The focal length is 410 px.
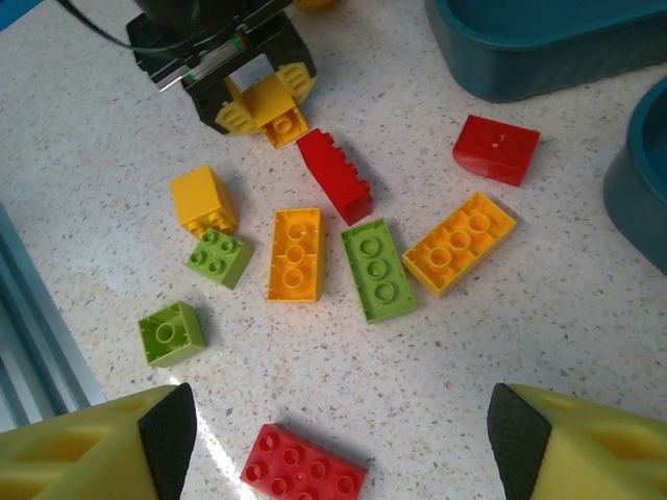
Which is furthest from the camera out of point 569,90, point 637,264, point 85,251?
point 85,251

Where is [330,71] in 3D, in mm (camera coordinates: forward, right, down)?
(340, -3, -153)

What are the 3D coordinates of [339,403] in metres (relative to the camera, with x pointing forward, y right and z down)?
(0.246, 0.003, 0.090)

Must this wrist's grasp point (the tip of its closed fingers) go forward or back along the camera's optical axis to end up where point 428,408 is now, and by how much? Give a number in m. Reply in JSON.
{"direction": "forward", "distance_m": 0.143}

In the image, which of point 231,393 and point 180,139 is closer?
point 231,393

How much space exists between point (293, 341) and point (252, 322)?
0.032 m

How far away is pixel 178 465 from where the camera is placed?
8.5 cm

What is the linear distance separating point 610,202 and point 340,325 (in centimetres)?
17.9

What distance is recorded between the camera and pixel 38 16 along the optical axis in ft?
1.470

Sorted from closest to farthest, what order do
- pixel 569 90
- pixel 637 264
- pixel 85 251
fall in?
pixel 637 264, pixel 569 90, pixel 85 251

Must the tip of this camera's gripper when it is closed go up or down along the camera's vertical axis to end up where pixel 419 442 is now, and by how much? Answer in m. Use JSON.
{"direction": "down", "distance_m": 0.073}

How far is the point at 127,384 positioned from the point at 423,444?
0.198 meters

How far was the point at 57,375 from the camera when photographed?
11.41 inches

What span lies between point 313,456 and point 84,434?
17.5cm

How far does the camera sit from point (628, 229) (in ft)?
0.751

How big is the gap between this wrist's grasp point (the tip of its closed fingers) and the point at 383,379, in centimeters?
16.1

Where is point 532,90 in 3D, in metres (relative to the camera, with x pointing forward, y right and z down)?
(0.277, 0.135, -0.112)

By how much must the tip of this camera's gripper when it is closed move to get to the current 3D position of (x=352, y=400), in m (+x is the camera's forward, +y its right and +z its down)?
(0.153, 0.009, 0.054)

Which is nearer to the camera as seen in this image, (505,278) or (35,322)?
(505,278)

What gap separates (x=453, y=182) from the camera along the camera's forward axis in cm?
28.3

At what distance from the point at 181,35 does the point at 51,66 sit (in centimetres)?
29.3

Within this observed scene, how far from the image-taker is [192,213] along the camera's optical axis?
0.277 metres

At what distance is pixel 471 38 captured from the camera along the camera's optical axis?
24.1 centimetres

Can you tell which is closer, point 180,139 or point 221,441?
point 221,441

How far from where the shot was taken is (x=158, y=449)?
76mm

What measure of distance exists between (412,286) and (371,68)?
18.8cm

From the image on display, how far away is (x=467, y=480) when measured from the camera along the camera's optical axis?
220 millimetres
